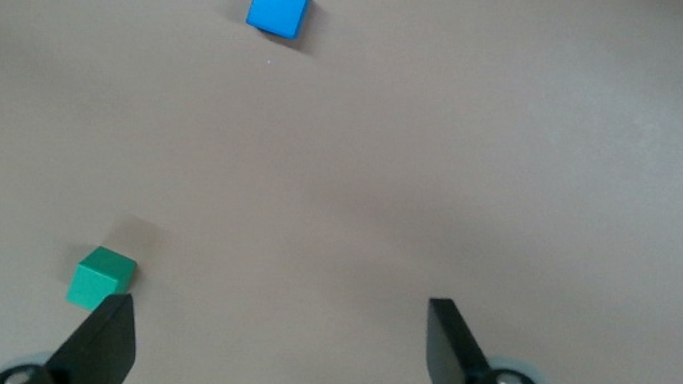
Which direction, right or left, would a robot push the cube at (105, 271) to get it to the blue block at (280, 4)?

right

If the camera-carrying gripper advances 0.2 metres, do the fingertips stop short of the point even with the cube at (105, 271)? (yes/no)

yes

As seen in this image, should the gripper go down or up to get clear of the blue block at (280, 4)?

down

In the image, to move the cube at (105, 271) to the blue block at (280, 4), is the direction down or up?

up

